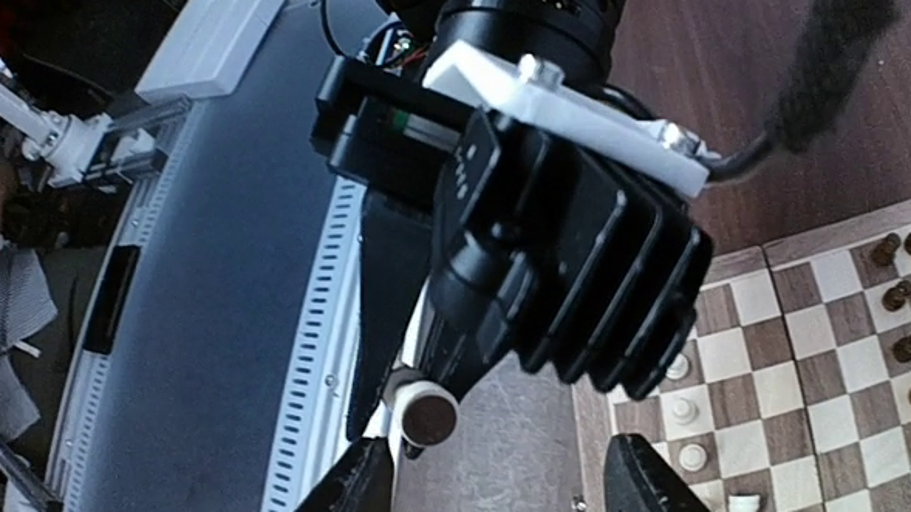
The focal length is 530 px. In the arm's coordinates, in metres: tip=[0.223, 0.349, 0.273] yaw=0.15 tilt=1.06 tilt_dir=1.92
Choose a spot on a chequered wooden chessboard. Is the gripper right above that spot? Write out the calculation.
Chequered wooden chessboard: pixel (808, 426)
Spot straight below the gripper: (635, 484)
Error right in the image ~ 0.112 m
Error up in the image ~ 0.016 m
Image right, in the arm's axes = (cos(yaw), sin(yaw)) = (cos(0.15), sin(0.15)) = (0.989, 0.149)
Image up, in the arm's axes = (-sin(yaw), cos(yaw)) = (-0.149, 0.989)
Move = error right * image right + error up * image up = 0.112 * (0.989, 0.149) + 0.016 * (-0.149, 0.989) = (0.108, 0.033) m
New position = tip + move = (0.223, 0.349) + (0.108, 0.033) = (0.331, 0.382) m
Length of the move = sqrt(0.108**2 + 0.033**2) = 0.113 m
Lined up (within 0.02 m)? 0.113 >= 0.02, so no
